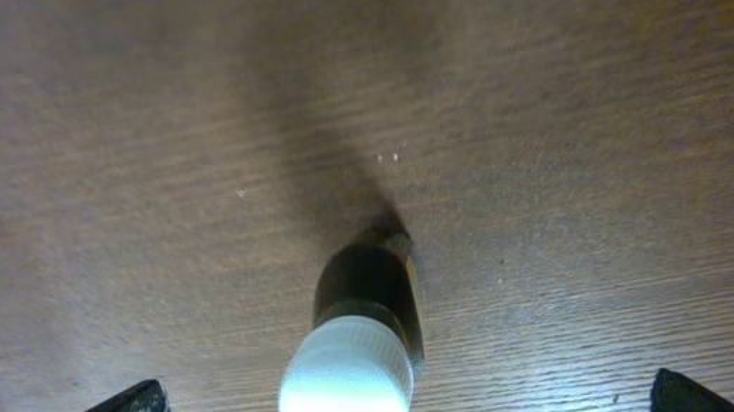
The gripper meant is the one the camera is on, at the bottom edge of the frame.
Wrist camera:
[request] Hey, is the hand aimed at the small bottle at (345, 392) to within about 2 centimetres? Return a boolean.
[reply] true
